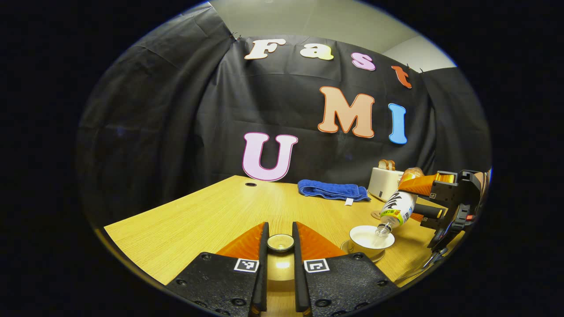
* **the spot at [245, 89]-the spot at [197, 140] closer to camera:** spot at [197, 140]
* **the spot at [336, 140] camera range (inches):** 28.1
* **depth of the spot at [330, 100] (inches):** 27.3
